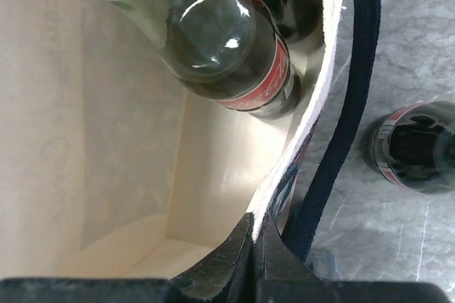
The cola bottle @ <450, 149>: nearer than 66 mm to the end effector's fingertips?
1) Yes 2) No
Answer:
2) No
